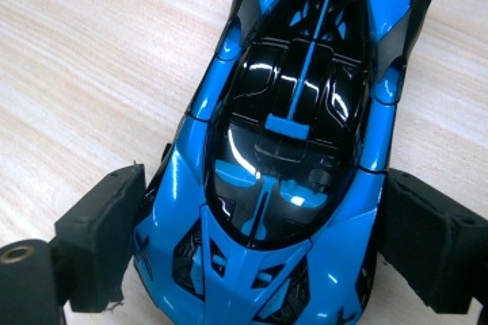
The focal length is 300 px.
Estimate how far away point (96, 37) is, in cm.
13.7
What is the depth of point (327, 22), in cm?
7.9
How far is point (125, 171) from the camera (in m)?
0.085
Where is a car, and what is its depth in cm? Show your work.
Location: (255, 252)
Opposite edges: (176, 135), (384, 178)
Size in pixels = √((384 − 176)² + (178 − 135)²) = 212 px
Physical size ≈ 5.6 cm
Distance from the camera = focal length × physical size ÷ size in pixels = 300 × 5.6 ÷ 212 = 7.9 cm
